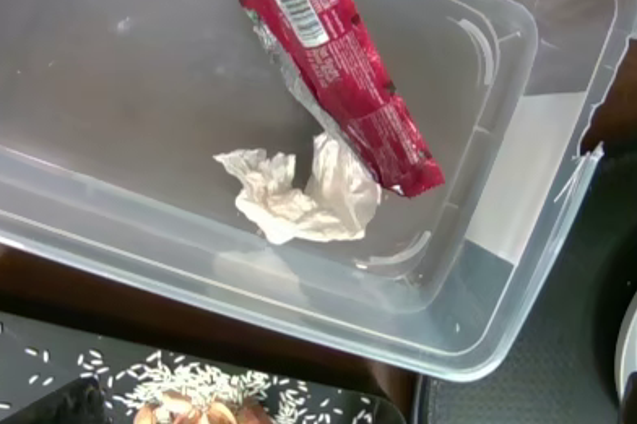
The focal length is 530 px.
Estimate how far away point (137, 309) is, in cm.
30.3
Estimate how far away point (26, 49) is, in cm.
27.4
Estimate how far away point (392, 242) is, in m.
0.311
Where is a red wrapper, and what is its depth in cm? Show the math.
Pixel: (342, 78)
Edges: (309, 103), (384, 64)
Apparent size = √((384 − 309)² + (103 − 64)²) = 85 px
True size ≈ 4.4 cm
Depth = focal length × true size / apparent size = 530 × 4.4 / 85 = 27.4 cm
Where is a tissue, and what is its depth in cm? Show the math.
Pixel: (304, 197)
Edges: (237, 206), (373, 180)
Apparent size = √((373 − 237)² + (206 − 180)²) = 138 px
True size ≈ 7.3 cm
Depth = focal length × true size / apparent size = 530 × 7.3 / 138 = 28.0 cm
